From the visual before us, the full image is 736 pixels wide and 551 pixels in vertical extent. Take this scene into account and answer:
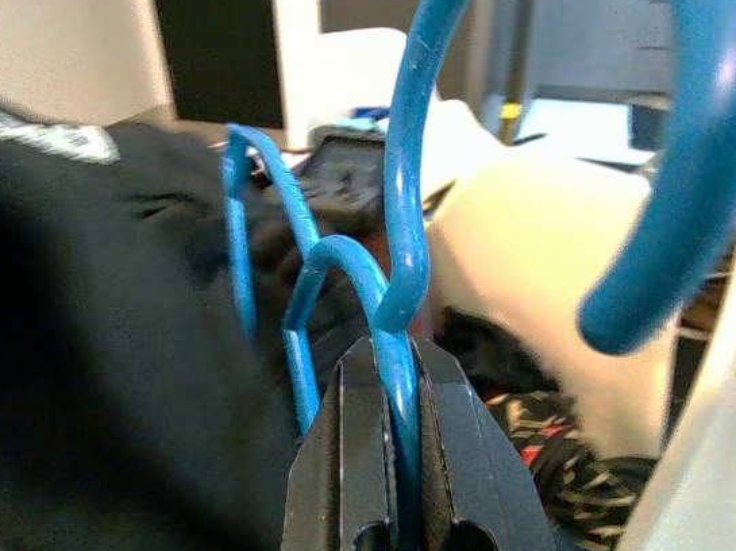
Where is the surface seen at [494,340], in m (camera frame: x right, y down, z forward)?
(0.142, 0.073, 0.618)

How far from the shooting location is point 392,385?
0.08m

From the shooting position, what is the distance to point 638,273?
2.42 inches

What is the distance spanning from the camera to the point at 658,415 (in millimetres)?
528

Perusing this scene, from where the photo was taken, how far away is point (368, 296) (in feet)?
0.32

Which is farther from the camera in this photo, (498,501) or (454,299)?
(454,299)

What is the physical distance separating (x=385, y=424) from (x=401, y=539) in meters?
0.02

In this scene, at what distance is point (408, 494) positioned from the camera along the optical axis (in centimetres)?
7.8

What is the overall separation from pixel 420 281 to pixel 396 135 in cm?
2.4

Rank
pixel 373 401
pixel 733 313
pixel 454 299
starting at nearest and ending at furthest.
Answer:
1. pixel 373 401
2. pixel 733 313
3. pixel 454 299

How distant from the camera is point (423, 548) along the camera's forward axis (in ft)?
0.23

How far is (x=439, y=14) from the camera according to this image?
0.08 metres

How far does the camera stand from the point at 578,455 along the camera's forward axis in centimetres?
54.3

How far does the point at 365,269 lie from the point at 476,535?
5.0 cm

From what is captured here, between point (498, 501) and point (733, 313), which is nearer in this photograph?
point (498, 501)

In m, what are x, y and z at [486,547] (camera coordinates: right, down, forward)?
(0.014, 0.032, 0.064)

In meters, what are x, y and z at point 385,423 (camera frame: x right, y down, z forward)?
(0.002, 0.021, 0.077)

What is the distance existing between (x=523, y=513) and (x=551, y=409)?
568 mm

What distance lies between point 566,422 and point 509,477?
0.57m

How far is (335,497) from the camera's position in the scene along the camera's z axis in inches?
2.68

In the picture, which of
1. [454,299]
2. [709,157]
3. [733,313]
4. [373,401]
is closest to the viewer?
[709,157]

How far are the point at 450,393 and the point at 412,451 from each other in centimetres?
1.0

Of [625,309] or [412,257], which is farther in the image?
[412,257]
